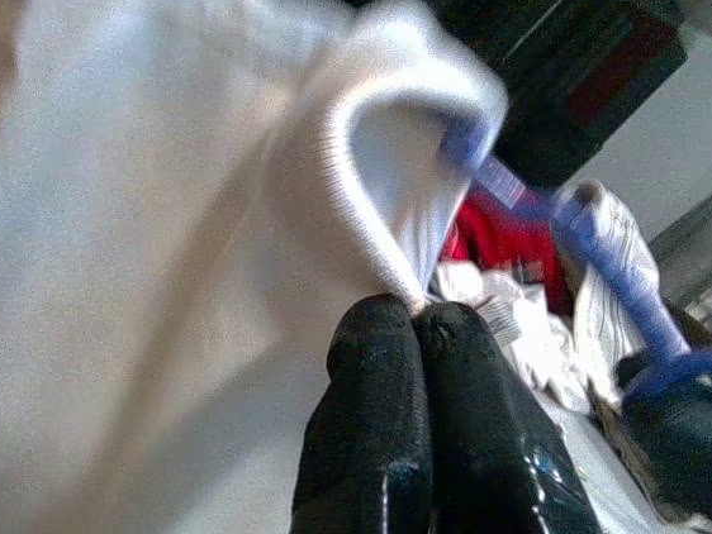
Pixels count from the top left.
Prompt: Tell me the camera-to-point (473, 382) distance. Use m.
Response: Approximately 0.069m.

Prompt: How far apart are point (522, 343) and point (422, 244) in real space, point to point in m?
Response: Approximately 0.450m.

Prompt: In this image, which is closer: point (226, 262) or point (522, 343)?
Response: Point (226, 262).

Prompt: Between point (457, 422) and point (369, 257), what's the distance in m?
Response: Approximately 0.035m.

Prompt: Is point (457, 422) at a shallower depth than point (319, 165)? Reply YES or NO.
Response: YES.

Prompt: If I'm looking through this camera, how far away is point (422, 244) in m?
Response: Approximately 0.105m.

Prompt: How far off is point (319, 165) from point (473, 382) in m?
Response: Approximately 0.044m.

